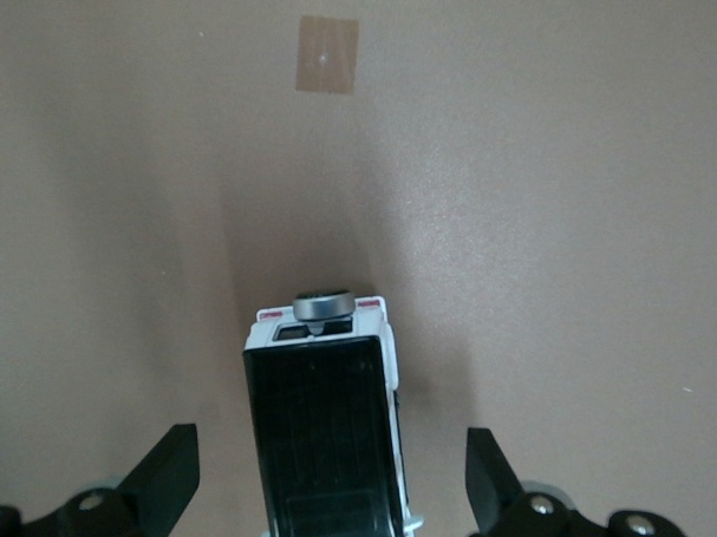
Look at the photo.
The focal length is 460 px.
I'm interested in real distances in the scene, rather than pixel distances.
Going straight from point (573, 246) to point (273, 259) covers 120 mm.
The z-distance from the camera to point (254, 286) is 182 mm.
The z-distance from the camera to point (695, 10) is 173 mm.
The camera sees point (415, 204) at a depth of 180 mm.
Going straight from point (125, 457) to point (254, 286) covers 91 mm.
